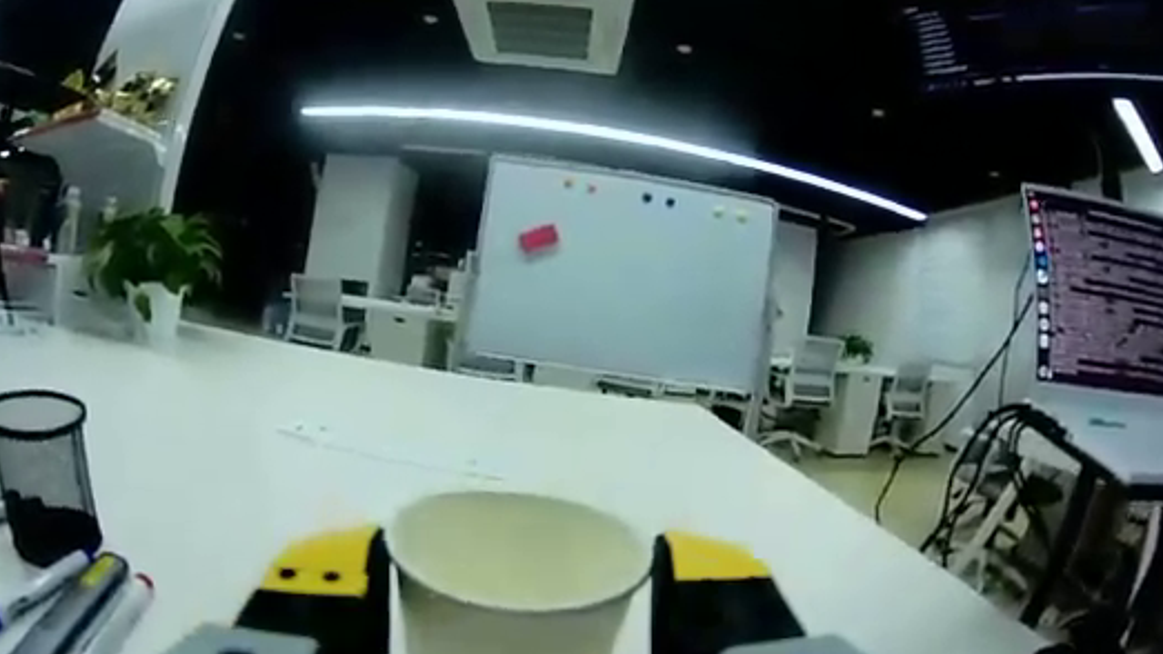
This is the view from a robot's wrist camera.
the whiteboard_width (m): 0.579
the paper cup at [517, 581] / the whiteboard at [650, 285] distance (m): 1.255
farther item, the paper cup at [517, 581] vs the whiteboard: whiteboard
